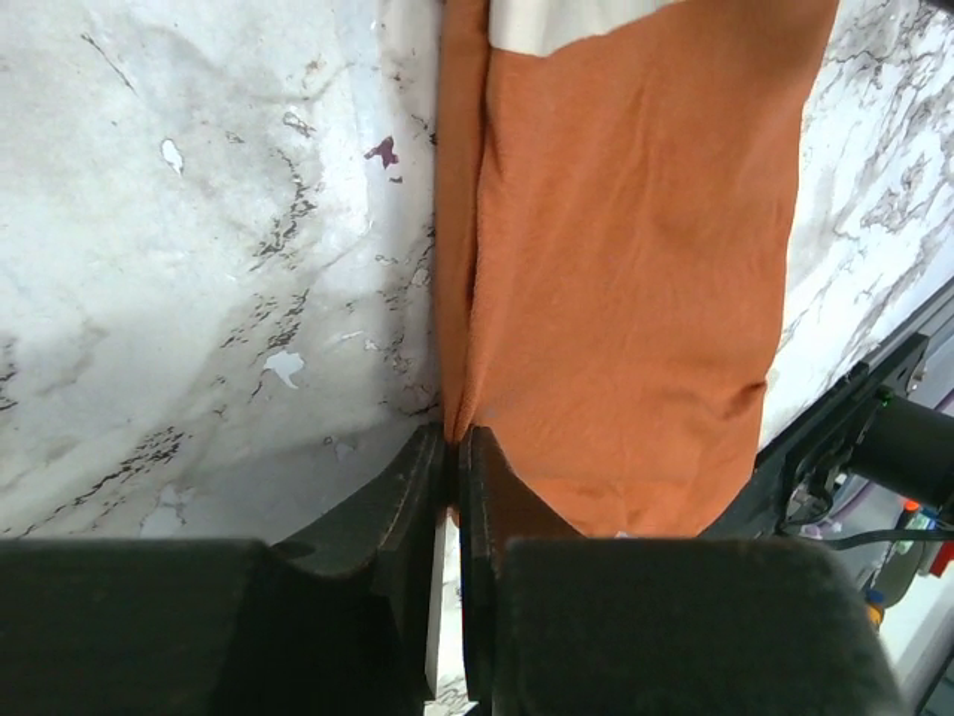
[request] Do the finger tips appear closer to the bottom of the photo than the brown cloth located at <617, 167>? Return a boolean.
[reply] true
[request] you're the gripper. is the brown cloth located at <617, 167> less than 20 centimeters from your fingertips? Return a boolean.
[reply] true
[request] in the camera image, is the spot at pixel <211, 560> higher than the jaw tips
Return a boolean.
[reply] false
